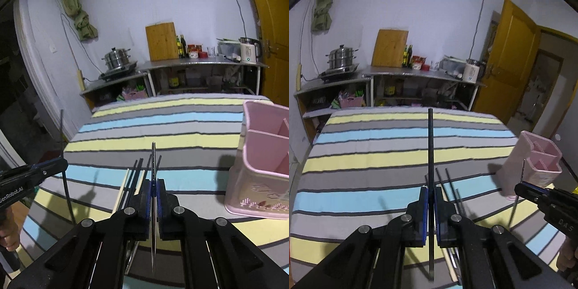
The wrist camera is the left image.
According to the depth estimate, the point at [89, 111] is 142.3 centimeters from the camera.
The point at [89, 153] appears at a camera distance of 37.5 centimeters.
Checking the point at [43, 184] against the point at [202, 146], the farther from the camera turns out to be the point at [43, 184].
